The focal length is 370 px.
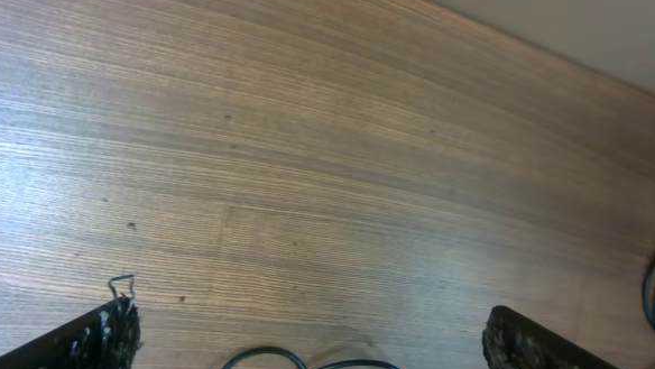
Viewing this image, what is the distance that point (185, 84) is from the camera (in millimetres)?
339

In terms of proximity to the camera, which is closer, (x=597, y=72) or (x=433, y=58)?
(x=433, y=58)

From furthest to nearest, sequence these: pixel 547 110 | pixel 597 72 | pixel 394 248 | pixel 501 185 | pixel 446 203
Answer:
1. pixel 597 72
2. pixel 547 110
3. pixel 501 185
4. pixel 446 203
5. pixel 394 248

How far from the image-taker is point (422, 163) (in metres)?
0.420

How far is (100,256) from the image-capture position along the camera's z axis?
0.303m

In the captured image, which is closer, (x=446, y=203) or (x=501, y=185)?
(x=446, y=203)

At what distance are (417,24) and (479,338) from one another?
14.89 inches

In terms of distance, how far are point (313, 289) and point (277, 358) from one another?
0.074m

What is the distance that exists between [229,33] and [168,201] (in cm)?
17.4

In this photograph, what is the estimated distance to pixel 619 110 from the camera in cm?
54.3

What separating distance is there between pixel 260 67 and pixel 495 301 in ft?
1.254

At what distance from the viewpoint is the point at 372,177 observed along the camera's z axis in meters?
0.398

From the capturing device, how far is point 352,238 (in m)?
0.385

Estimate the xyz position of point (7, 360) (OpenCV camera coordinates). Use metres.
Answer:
(-0.054, 0.029, 0.058)

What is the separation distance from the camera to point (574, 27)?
454 mm

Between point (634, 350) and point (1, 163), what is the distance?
0.779 metres

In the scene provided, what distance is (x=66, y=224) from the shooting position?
0.297 metres

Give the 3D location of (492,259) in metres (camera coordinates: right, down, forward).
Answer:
(0.201, 0.092, 0.446)

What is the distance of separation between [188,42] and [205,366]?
303mm

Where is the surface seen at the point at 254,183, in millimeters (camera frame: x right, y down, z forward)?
(-72, -1, 354)

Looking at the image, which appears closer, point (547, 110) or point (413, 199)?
point (413, 199)

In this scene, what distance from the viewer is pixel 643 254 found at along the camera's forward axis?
0.540 m

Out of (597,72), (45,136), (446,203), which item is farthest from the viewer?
(597,72)
